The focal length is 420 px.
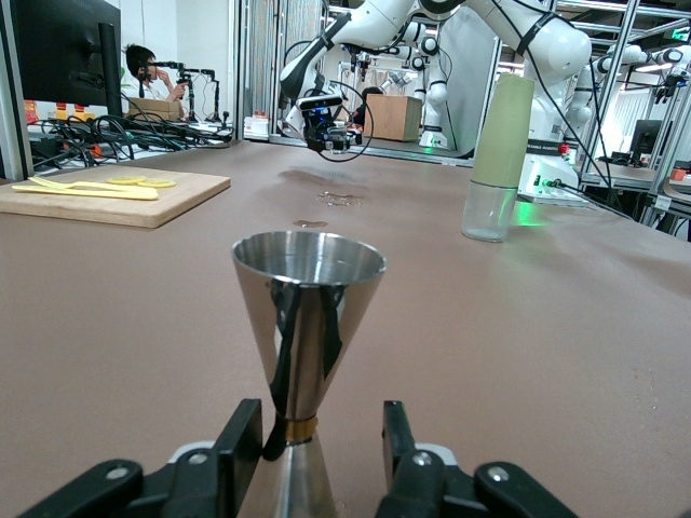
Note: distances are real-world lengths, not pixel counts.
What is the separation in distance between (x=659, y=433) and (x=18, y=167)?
814 millimetres

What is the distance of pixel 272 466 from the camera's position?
0.481 feet

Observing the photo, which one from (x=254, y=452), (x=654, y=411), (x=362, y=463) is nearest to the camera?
(x=254, y=452)

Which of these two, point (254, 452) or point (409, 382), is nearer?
point (254, 452)

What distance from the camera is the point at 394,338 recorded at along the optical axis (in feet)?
1.057

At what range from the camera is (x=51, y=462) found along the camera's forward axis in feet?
0.600

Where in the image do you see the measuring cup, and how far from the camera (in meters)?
(307, 346), 0.117 meters

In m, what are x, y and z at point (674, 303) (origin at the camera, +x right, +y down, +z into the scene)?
(0.361, 0.045, 0.461)

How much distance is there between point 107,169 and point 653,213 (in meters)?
1.972

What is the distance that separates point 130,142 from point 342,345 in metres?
1.200

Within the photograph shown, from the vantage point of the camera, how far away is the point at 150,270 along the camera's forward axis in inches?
15.43

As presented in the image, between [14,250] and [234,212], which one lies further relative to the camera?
[234,212]

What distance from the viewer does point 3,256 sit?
1.261 feet

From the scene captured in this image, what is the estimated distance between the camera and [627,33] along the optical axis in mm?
2229

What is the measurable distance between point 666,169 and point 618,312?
1670mm

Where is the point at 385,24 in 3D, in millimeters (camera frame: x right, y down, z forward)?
(84, -548, 951)

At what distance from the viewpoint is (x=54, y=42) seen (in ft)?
3.546

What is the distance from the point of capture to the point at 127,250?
0.434 metres
